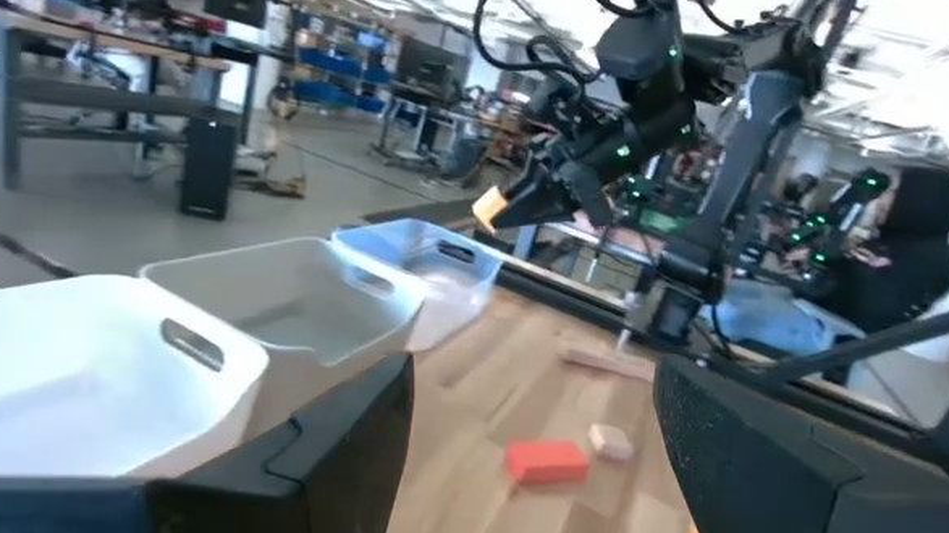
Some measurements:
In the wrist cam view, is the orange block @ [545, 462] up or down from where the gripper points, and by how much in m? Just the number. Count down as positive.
0.199

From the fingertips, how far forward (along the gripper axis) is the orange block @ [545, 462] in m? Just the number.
0.226

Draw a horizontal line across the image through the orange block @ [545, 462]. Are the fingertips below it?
no

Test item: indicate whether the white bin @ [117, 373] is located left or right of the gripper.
left

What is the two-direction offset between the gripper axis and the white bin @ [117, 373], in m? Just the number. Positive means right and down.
(-0.257, 0.111)

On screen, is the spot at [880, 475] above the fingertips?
no

